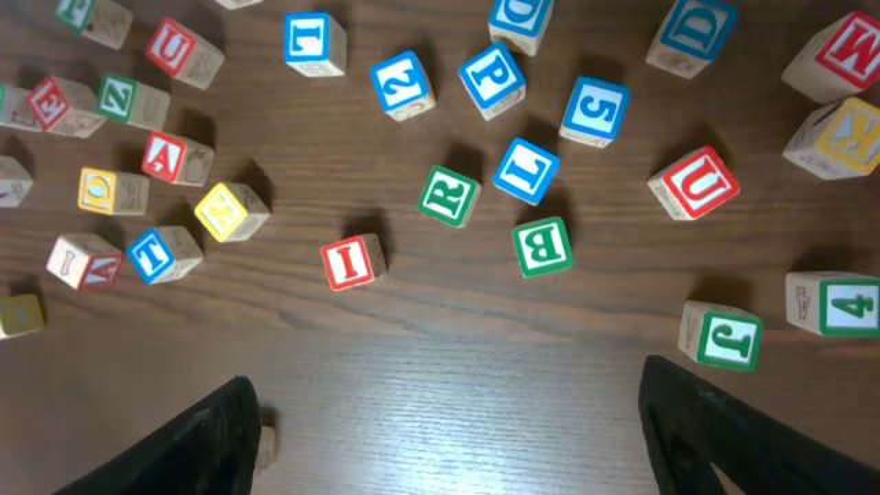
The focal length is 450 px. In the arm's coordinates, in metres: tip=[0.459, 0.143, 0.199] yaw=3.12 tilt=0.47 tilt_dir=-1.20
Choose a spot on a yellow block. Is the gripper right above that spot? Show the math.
Yellow block: at (222, 212)
Spot straight below the gripper: (495, 298)
Offset right in the picture ≈ -0.179 m
Offset up in the picture ≈ 0.055 m
Picture right, in the arm's axes = (cos(yaw), sin(yaw)) = (cos(3.12), sin(3.12)) = (-1.000, 0.022)
Picture up, in the arm's axes = (-sin(yaw), cos(yaw)) = (-0.022, -1.000)
Move = offset right * picture right + offset up * picture up = -0.179 * (-1.000, 0.022) + 0.055 * (-0.022, -1.000) = (0.178, -0.059) m
Target = tip + move = (0.459, 0.143) + (0.178, -0.059) = (0.637, 0.084) m
Length of the move = sqrt(0.178^2 + (-0.059)^2) = 0.188 m
Lined up (within 0.02 m)? 0.188 >= 0.02, so no
